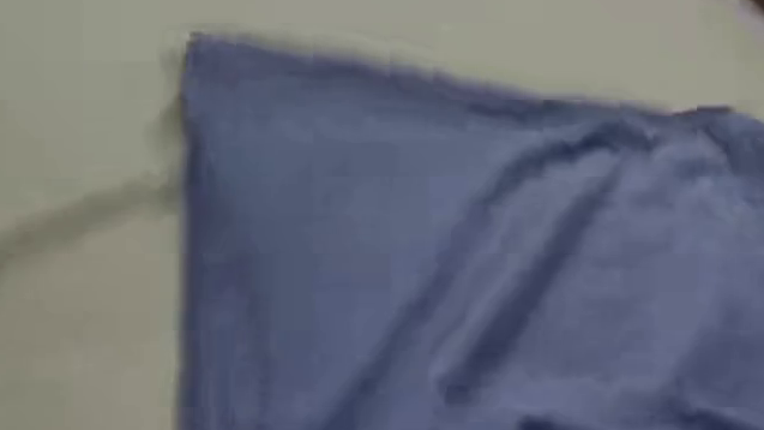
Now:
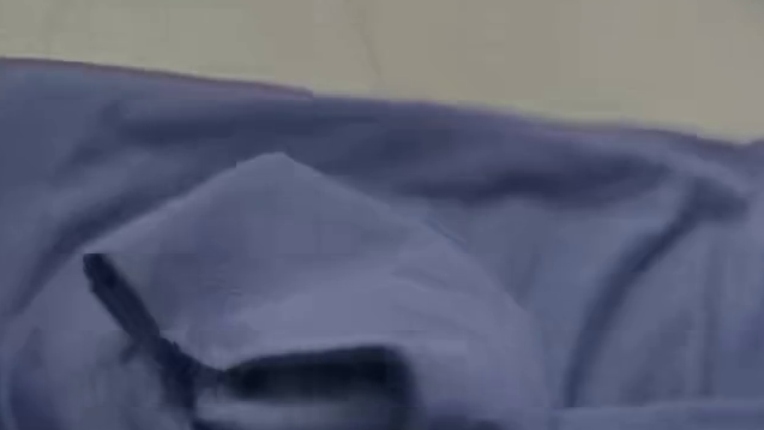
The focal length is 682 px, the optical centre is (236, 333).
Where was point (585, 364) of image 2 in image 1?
[493, 186]
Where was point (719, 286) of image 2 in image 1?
[598, 175]
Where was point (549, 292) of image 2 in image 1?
[477, 157]
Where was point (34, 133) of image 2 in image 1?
[231, 79]
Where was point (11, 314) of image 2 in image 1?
[225, 138]
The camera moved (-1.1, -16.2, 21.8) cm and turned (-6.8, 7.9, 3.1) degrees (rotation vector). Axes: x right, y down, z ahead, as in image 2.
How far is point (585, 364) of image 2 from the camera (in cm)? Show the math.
In image 1: (493, 186)
Lens distortion: too large to triangulate
Depth by eye ≈ 20.1 cm
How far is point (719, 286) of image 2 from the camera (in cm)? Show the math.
In image 1: (598, 175)
Lens distortion: too large to triangulate
Depth by eye ≈ 24.3 cm
